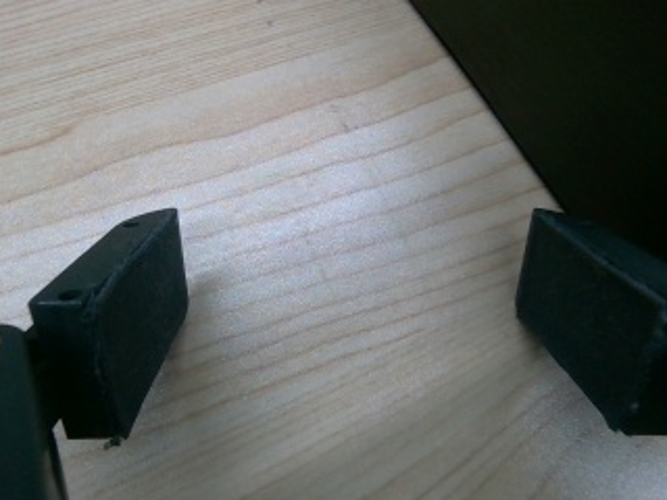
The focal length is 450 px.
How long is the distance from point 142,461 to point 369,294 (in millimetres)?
58

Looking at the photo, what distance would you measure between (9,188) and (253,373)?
3.11 inches

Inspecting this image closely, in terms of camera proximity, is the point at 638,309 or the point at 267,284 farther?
the point at 267,284

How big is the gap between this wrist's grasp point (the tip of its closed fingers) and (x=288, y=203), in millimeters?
16

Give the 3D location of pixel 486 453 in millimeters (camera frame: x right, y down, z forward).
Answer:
(31, 41, 91)

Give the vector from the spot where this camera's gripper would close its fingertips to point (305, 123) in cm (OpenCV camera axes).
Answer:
(-1.0, -3.0, 1.6)

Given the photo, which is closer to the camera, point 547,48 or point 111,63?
point 547,48

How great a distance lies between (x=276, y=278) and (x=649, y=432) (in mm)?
74

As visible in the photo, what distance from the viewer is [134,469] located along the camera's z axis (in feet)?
0.285

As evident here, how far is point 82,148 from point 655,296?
12.8 centimetres

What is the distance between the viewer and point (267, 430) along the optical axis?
0.091 meters

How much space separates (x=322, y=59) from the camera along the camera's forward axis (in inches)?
5.26

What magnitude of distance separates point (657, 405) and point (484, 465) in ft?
0.114

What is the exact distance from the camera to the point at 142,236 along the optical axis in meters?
0.074

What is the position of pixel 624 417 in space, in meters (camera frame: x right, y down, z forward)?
(0.044, 0.026, 0.070)

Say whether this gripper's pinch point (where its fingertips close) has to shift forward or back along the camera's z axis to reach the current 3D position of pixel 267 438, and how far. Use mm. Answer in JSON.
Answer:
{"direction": "back", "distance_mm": 18}

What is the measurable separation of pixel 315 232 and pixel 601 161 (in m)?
0.064

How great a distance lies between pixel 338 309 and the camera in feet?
0.334

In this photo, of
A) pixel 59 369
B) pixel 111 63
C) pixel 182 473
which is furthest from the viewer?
pixel 111 63

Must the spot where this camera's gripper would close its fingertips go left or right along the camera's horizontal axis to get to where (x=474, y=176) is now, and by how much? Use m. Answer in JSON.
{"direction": "right", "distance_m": 0.034}

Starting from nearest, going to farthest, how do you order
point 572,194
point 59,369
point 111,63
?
1. point 59,369
2. point 572,194
3. point 111,63

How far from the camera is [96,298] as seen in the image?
60mm

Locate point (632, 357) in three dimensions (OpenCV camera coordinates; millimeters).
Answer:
(44, 16, 68)

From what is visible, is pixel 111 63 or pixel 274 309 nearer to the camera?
pixel 274 309

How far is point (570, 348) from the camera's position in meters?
0.081

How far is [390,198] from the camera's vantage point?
114 millimetres

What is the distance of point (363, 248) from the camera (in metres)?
0.108
